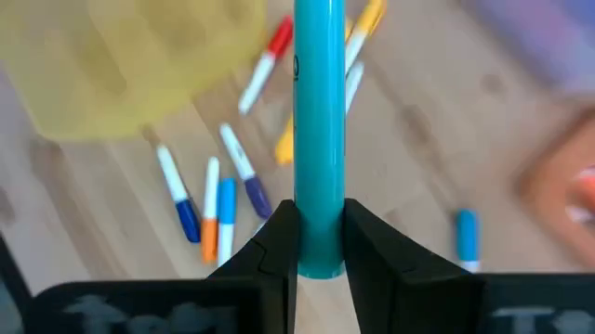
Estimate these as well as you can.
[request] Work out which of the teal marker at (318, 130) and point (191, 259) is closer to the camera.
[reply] the teal marker at (318, 130)
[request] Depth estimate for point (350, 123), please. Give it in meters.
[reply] 0.248 meters
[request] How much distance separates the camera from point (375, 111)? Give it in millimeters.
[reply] 245 millimeters
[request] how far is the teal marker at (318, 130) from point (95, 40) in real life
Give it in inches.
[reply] 11.4 inches
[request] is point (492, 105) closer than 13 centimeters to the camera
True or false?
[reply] false
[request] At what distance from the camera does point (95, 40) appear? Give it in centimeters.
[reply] 28.0 centimeters
